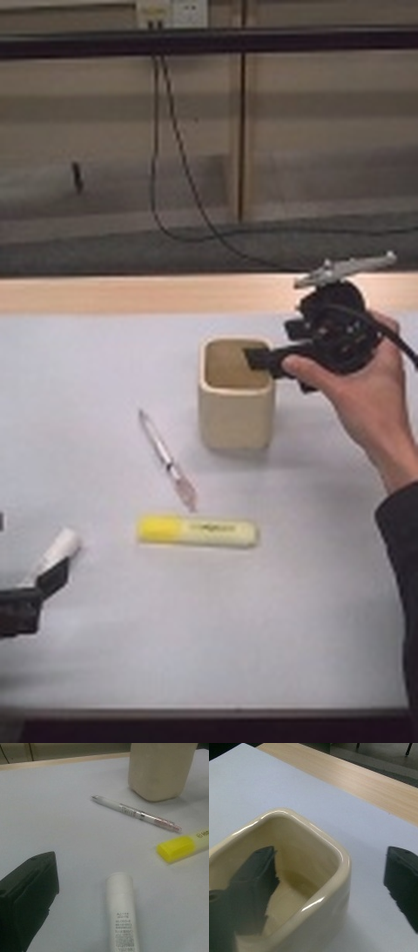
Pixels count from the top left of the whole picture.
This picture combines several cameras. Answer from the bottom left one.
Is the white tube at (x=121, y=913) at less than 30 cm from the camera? Yes
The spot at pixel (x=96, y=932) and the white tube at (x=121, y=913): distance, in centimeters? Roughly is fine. Around 3 cm, point to point.
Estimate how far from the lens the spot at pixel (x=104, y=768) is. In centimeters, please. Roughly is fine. 41 cm, roughly.
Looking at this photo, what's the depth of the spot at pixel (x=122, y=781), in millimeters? It's 367 mm away.
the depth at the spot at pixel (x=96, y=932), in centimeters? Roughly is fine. Maybe 15 cm.
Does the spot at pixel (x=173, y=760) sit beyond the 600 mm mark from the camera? No
